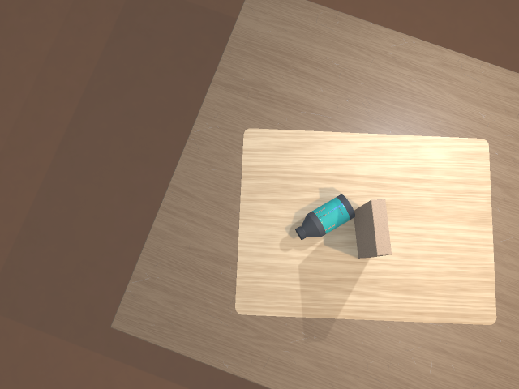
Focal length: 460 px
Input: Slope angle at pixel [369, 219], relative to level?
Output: 89 deg
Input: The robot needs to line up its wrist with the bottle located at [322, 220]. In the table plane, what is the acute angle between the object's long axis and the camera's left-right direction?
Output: 30 deg
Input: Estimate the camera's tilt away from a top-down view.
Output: 10 deg
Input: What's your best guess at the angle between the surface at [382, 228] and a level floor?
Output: 0 deg
